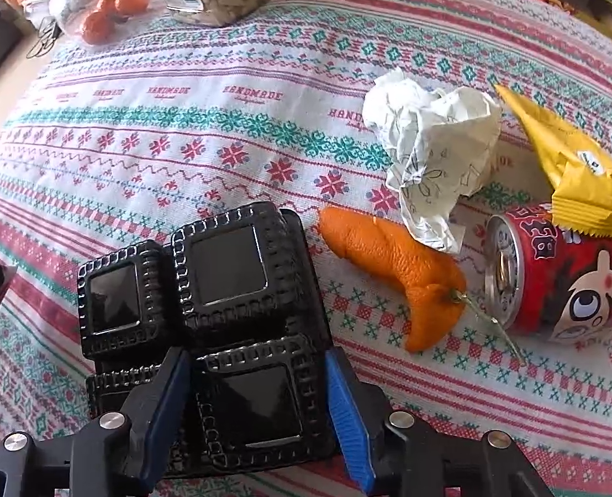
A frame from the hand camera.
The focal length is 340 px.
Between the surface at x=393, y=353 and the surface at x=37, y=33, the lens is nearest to the surface at x=393, y=353.
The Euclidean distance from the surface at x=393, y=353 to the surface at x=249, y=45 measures 8.7 in.
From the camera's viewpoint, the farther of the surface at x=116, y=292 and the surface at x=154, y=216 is the surface at x=154, y=216.
